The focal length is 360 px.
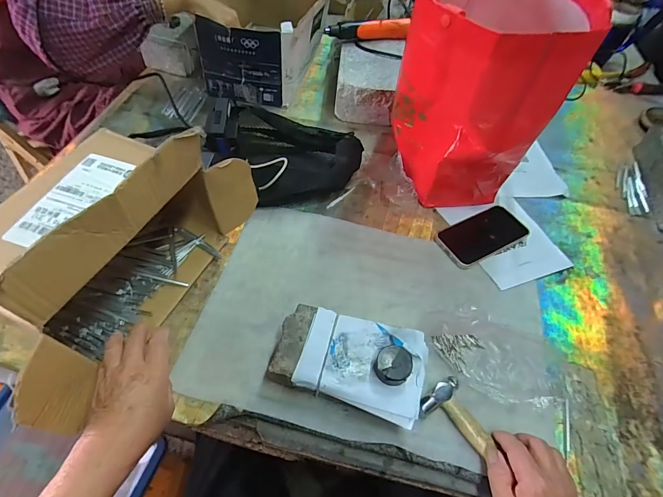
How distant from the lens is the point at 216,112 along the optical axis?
1.911 ft

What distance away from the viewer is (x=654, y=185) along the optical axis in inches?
25.18

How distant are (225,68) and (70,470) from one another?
650 mm

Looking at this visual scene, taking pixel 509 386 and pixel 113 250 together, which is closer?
pixel 113 250

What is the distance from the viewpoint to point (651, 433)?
1.350 feet

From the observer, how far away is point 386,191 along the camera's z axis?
2.010ft

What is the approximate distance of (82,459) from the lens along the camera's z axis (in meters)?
0.290

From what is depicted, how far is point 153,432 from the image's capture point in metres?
0.329

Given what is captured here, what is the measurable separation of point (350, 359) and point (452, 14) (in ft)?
1.295

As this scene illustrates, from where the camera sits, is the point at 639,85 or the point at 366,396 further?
the point at 639,85

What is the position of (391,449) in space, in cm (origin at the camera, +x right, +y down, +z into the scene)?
(6.4, 21.2, 38.1)

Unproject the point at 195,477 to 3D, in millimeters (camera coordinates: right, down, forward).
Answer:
(-168, 283, 445)

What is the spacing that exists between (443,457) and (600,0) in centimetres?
55.0

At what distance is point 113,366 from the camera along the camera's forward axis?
13.63 inches

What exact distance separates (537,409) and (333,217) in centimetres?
36.9

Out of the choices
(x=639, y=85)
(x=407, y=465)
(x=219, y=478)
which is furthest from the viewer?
(x=639, y=85)

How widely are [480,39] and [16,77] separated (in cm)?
103.1

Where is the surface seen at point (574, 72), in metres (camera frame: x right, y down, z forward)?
(0.282, -0.205, 0.419)

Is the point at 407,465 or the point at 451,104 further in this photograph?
the point at 451,104

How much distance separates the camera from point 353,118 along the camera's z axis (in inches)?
27.91

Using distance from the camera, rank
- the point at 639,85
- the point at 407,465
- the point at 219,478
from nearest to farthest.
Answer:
the point at 407,465 < the point at 219,478 < the point at 639,85

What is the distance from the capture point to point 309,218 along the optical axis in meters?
0.567

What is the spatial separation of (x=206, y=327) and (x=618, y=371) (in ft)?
1.719
